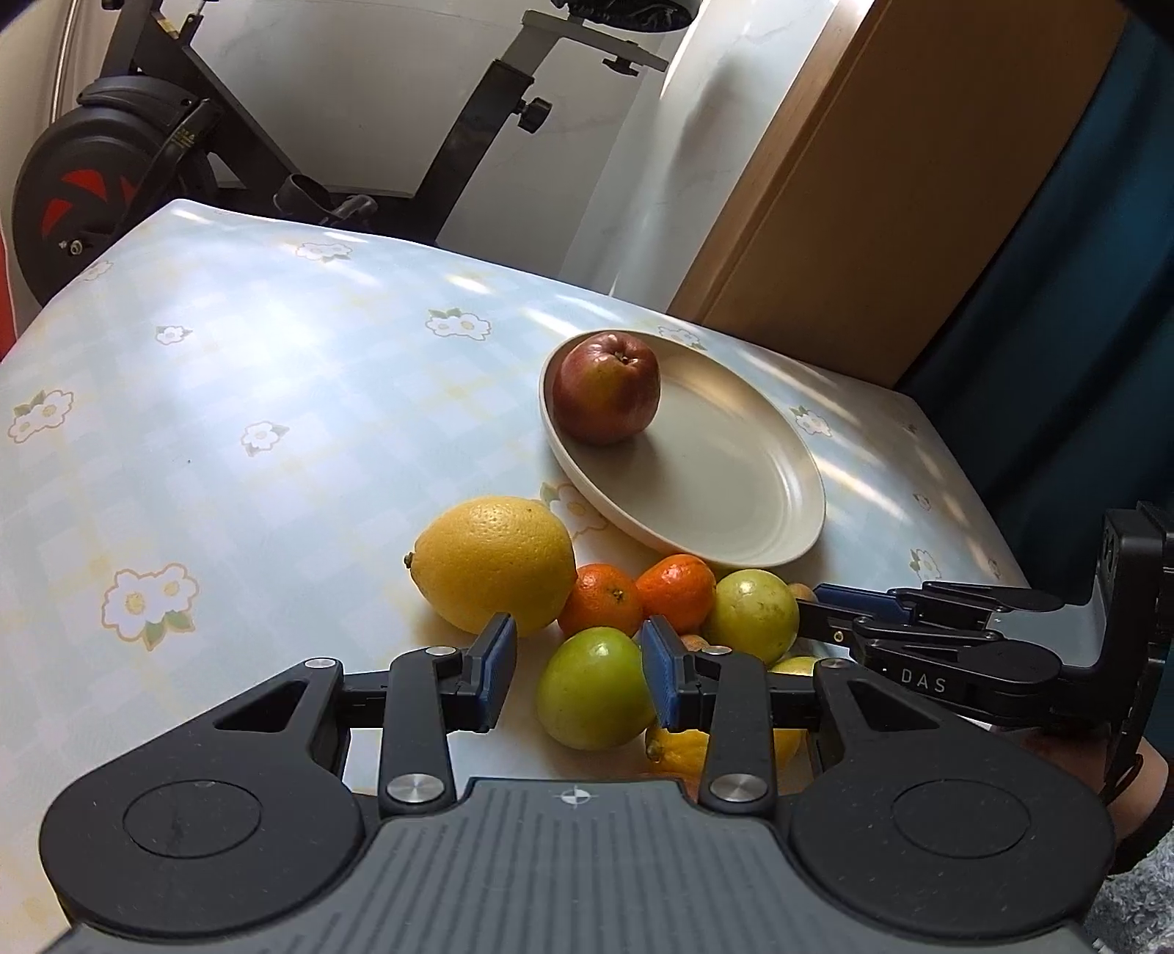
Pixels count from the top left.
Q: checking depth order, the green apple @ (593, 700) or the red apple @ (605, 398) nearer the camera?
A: the green apple
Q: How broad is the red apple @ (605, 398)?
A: 5.9 cm
